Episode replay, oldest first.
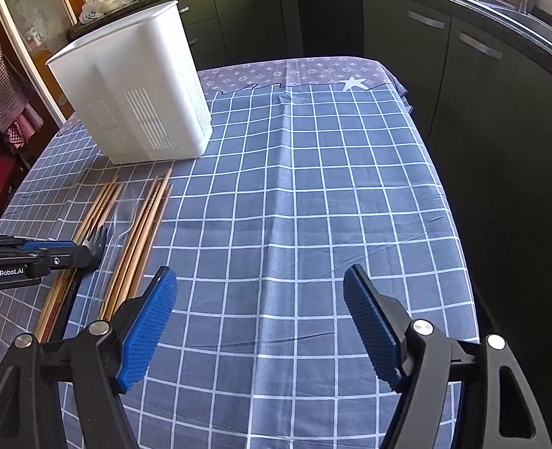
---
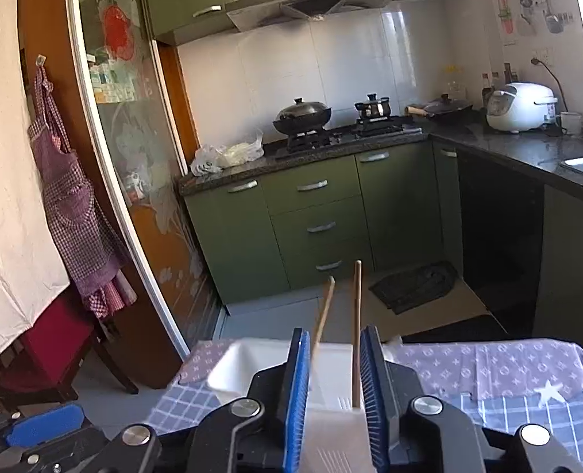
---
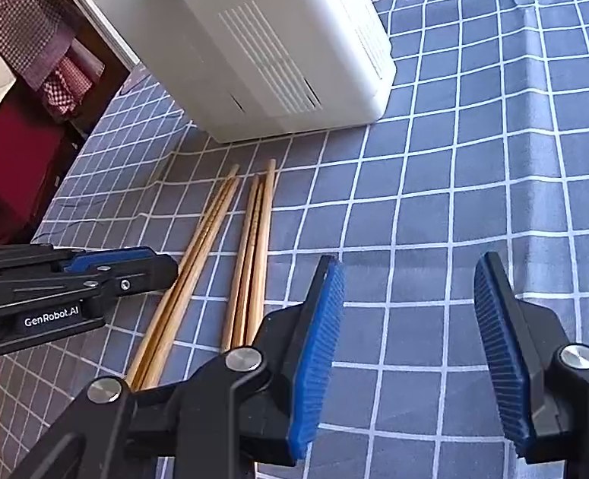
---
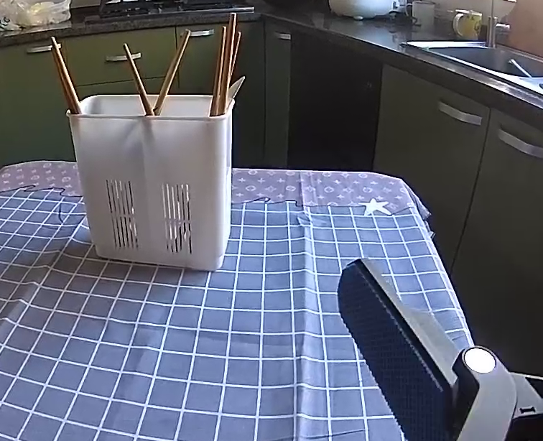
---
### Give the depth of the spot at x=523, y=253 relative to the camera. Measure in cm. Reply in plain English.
About 76.9 centimeters from the camera.

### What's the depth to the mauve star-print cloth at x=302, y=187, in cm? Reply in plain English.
It's about 58.4 centimeters away.

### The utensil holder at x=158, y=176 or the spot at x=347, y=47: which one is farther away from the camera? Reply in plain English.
My answer is the spot at x=347, y=47.

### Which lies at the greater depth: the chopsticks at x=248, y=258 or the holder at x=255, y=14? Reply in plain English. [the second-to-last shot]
The more distant is the chopsticks.

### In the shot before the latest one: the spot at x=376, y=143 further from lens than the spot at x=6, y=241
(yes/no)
No

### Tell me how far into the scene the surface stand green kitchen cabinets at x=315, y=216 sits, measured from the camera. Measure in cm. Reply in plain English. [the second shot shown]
The camera is 177.0 centimeters from the surface stand green kitchen cabinets at x=315, y=216.

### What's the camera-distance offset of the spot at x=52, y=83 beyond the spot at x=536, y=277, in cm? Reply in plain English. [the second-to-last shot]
My estimate is 107.3 centimeters.

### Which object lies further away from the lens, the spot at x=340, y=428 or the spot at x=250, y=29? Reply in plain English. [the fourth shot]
I think the spot at x=250, y=29.

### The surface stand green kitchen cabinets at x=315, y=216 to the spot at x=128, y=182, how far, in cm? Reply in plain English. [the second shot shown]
That's roughly 91.3 centimeters.

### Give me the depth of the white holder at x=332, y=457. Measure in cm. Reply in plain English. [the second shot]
24.5 centimeters from the camera.

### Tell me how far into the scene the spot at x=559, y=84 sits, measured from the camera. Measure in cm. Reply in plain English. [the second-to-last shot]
Approximately 20.0 centimeters.

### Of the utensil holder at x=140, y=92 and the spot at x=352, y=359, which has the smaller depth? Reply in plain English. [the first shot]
The spot at x=352, y=359, it seems.

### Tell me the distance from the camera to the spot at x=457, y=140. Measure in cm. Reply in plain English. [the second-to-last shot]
21.8 centimeters, roughly.

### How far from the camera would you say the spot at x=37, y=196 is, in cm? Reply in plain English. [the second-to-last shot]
Roughly 130.4 centimeters from the viewpoint.

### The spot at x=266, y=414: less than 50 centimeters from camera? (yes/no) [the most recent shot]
Yes

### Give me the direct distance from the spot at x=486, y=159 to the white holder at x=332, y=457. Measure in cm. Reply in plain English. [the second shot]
The distance is about 116.9 centimeters.

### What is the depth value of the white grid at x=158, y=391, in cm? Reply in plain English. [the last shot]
About 30.3 centimeters from the camera.

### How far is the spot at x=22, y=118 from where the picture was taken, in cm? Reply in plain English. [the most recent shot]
The spot at x=22, y=118 sits about 163.5 centimeters away.

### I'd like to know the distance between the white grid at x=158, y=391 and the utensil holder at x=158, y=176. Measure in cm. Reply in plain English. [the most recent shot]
They're about 18.1 centimeters apart.

